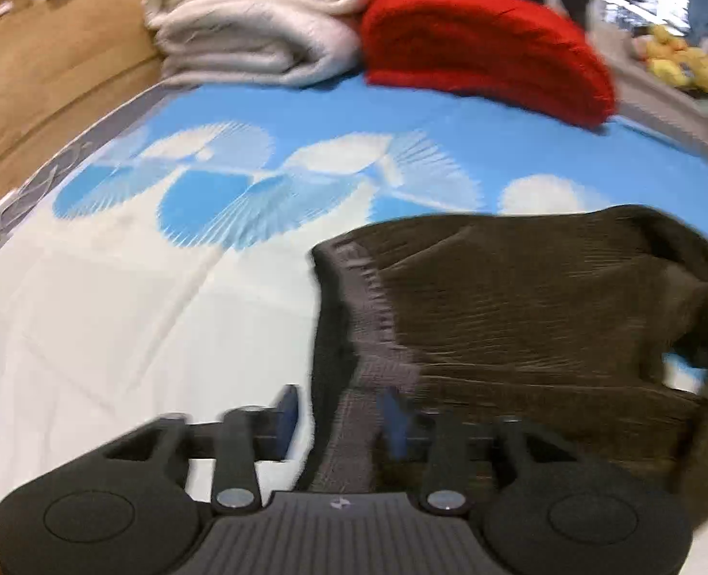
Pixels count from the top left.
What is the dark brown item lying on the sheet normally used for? Wearing as clothing
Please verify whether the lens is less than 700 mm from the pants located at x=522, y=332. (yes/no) Yes.
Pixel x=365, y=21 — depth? 622 mm.
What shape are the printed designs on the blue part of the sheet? They are shaped like open fans or scallop shells.
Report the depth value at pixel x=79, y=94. 599 mm.
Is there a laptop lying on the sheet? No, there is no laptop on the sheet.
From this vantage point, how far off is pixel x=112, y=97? 702 mm.
